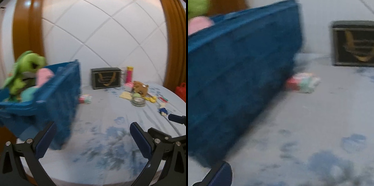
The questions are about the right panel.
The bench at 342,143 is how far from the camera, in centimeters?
43.6 centimeters
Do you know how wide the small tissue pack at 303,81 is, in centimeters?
7.1 centimeters
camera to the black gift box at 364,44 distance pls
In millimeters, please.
685 millimeters
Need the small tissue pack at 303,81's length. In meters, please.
0.101 meters
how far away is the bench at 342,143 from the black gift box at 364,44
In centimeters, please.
44.6 centimeters
